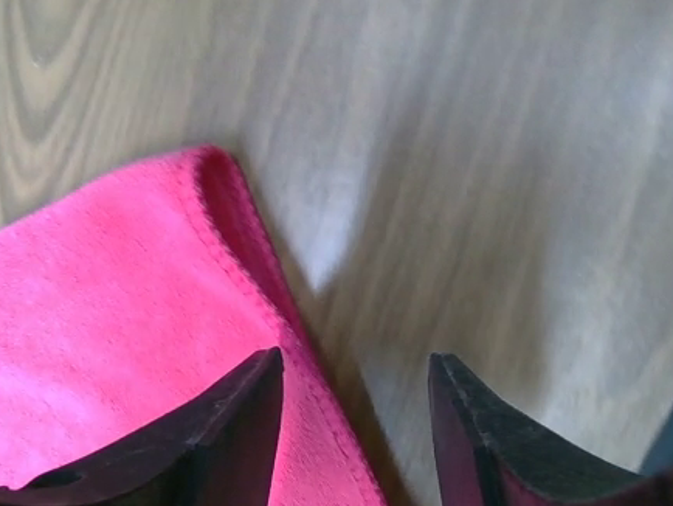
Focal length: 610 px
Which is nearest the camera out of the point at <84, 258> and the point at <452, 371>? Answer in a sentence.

The point at <452, 371> is closer to the camera.

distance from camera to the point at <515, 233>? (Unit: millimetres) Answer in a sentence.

It's about 147 mm away.

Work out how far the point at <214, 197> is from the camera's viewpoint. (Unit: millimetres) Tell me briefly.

157 mm from the camera.

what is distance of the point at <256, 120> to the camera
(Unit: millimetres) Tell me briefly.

158 mm, roughly.

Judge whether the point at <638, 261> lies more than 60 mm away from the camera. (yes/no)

Yes

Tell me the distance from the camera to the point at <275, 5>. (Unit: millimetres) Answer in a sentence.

That's 151 mm.

